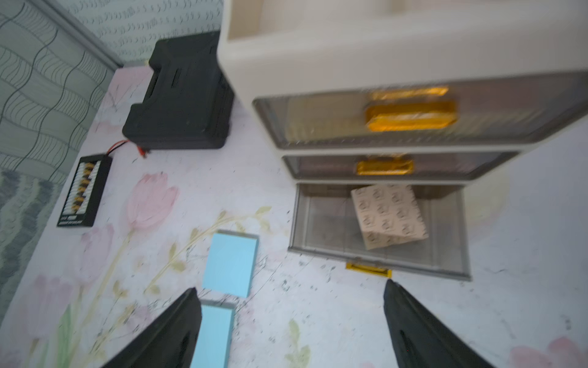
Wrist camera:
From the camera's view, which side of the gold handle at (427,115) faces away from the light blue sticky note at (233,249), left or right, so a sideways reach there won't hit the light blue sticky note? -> right
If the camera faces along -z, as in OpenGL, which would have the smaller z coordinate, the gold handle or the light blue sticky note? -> the light blue sticky note
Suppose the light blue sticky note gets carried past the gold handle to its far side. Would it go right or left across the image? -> right
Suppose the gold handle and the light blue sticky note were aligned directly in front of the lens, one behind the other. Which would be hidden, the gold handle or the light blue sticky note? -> the light blue sticky note
